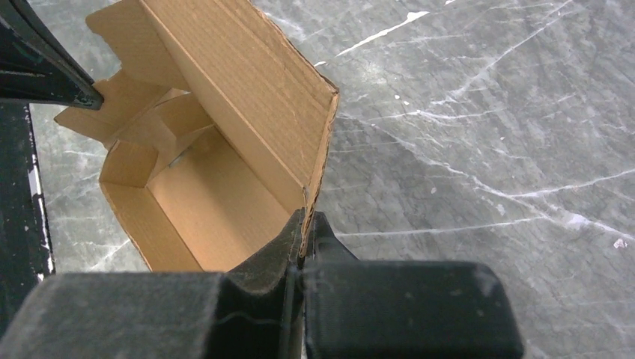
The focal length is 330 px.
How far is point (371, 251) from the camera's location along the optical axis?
0.27m

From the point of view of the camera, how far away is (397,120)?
296 mm

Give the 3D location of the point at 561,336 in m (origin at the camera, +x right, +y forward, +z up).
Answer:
(0.174, 0.234, -0.115)

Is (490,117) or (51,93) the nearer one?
(51,93)

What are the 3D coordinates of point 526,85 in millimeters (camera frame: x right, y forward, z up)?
(182, 288, 83)

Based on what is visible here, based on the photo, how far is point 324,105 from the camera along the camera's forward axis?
0.11m

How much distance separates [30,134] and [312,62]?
0.32 meters

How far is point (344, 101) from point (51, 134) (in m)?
0.32

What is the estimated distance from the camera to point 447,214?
10.56 inches

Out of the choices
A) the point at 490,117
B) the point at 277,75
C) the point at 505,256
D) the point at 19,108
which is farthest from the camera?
the point at 19,108

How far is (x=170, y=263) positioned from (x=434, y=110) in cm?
26.0

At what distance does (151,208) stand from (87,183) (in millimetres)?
93

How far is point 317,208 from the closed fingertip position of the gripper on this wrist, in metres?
0.14

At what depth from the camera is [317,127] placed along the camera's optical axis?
0.384 ft

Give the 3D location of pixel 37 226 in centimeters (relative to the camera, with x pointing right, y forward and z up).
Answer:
(-28.4, 32.0, -4.9)

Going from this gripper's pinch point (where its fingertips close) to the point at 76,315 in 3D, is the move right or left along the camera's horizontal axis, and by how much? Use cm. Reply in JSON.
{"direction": "left", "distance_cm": 1.8}

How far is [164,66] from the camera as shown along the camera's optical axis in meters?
0.24

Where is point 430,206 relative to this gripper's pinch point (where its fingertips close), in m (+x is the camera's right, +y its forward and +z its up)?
(0.095, 0.123, -0.006)

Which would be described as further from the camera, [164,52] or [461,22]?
[461,22]

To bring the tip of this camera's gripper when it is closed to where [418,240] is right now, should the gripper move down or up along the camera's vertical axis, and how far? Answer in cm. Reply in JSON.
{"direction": "down", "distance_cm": 3.3}

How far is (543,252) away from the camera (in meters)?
0.25

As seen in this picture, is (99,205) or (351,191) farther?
(99,205)

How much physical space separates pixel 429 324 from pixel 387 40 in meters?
0.33

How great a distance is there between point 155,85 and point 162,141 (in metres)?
0.06

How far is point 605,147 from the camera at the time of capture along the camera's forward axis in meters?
0.27

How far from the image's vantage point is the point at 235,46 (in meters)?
0.14

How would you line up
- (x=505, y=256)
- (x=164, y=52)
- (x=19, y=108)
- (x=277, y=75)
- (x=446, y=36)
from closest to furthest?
(x=277, y=75)
(x=164, y=52)
(x=505, y=256)
(x=446, y=36)
(x=19, y=108)
